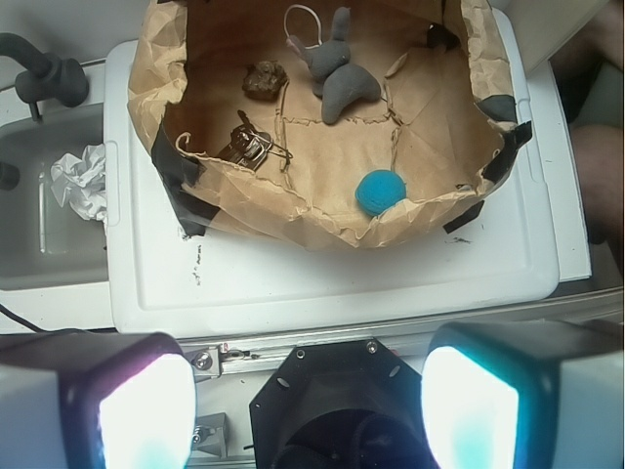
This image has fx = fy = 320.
The image puts point (320, 126) at a depth of 30.0 centimeters.
Depth-wise, of point (364, 259) and point (96, 87), the nearer is point (364, 259).
Point (310, 174) lies at roughly 29.6 centimeters from the camera.
The 3D distance between point (145, 186) and point (388, 132) comes to 23.5 centimeters.
The depth of point (132, 148) is 30.8 centimeters.
The estimated depth of point (388, 132) from the camera is 29.7 centimeters.
